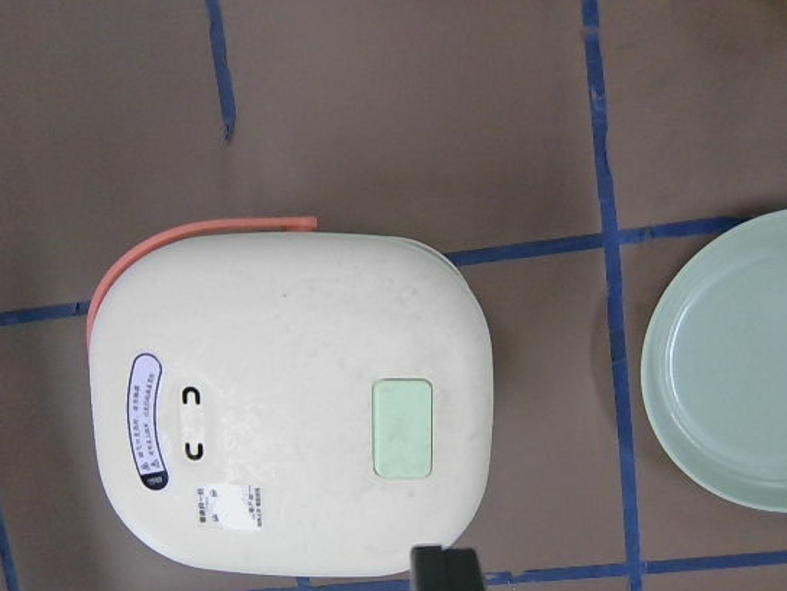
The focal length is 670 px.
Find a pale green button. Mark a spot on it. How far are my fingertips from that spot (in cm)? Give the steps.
Where the fingertips would meet: pixel (443, 588), depth ~ 16.0 cm
Pale green button: pixel (401, 403), depth ~ 29.0 cm
Ahead = object depth - fingertip depth = 29.0 - 16.0 = 13.0 cm
Right of the fingertips ~ -0.8 cm
Down from the fingertips ~ -3.3 cm
Distance = sqrt(ahead**2 + right**2 + down**2) = sqrt(13.0**2 + (-0.8)**2 + (-3.3)**2) = 13.4 cm
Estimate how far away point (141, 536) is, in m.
0.319
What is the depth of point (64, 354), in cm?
50.6
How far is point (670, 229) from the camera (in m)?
0.446
